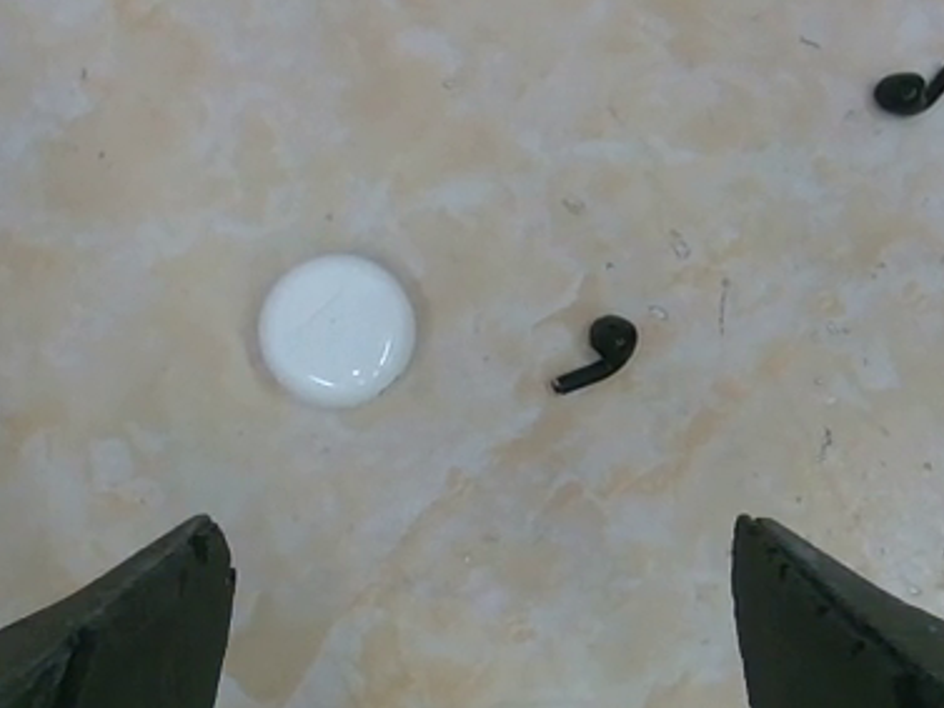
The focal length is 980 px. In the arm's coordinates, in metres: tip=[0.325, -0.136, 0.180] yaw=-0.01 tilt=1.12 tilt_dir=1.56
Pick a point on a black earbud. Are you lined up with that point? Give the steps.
Black earbud: at (902, 93)
Spot straight below the gripper: (500, 610)
Offset right in the image ≈ 0.139 m
Offset up in the image ≈ 0.172 m
Image right, in the arm's axes = (cos(yaw), sin(yaw)) = (cos(-0.01), sin(-0.01)) = (1.000, -0.010)
Image up, in the arm's axes = (-sin(yaw), cos(yaw)) = (0.010, 1.000)
Move = offset right * image right + offset up * image up = 0.139 * (1.000, -0.010) + 0.172 * (0.010, 1.000) = (0.141, 0.171) m
Target = tip + move = (0.325, -0.136) + (0.141, 0.171) = (0.466, 0.035) m
Distance to move = sqrt(0.141^2 + 0.171^2) = 0.222 m
Lined up (within 0.02 m)? 0.222 >= 0.02, so no
